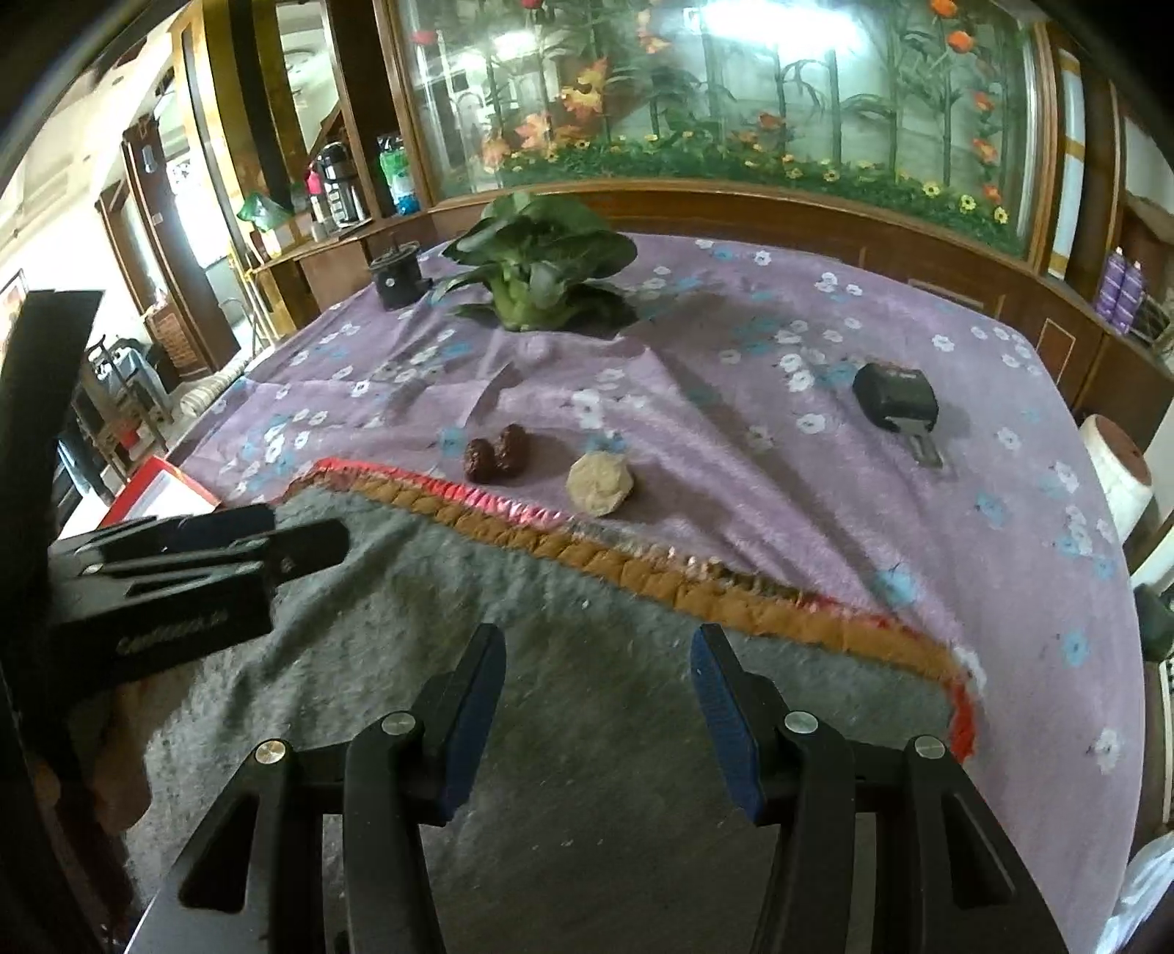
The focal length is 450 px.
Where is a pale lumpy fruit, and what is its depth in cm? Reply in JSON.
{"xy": [600, 483], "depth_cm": 19.9}
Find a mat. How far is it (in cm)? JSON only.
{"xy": [588, 771], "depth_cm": 14.0}
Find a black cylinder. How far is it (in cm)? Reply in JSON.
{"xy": [395, 279], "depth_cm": 42.3}
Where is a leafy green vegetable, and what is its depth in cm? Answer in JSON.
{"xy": [540, 276], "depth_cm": 27.6}
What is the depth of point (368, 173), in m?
1.05
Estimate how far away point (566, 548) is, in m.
0.19
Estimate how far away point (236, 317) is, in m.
2.78
